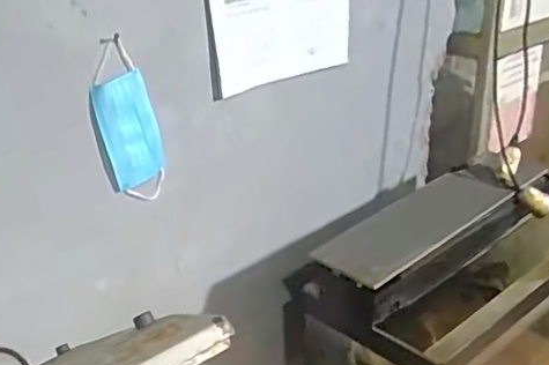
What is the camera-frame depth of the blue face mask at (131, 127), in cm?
98.9
